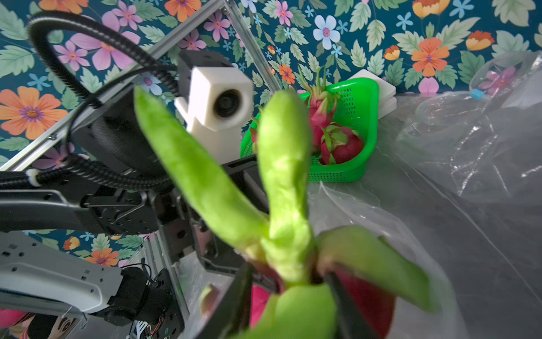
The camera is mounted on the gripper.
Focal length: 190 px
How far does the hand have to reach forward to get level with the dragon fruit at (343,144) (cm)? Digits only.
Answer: 26.4
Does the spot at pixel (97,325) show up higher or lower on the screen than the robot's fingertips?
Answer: lower
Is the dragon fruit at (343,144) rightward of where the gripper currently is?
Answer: yes
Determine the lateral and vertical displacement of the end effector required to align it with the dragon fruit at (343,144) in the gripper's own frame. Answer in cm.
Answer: right by 11.3, then down by 3.5
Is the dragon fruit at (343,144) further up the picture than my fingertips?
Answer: yes
